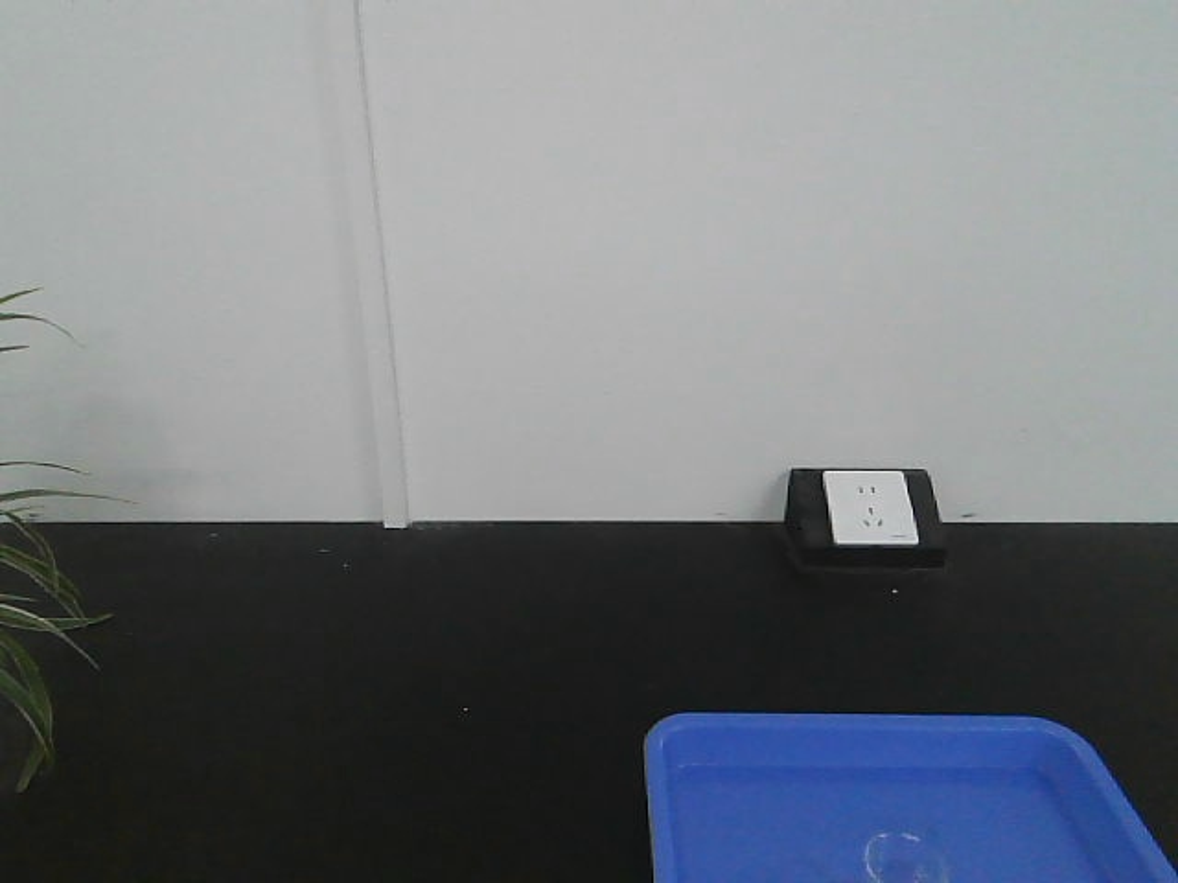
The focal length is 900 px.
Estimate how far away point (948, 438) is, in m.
0.99
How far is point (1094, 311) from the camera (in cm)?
91.7
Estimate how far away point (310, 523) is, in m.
1.02
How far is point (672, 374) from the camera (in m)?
0.95
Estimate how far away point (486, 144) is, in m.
0.85
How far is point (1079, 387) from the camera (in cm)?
95.1
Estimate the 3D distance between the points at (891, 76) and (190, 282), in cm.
70.5
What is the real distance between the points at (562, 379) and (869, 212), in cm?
34.8
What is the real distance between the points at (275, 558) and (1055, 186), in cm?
86.9
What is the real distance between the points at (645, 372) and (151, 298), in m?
0.51
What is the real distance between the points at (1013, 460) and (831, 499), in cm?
22.0
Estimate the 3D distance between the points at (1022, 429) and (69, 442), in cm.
103.1
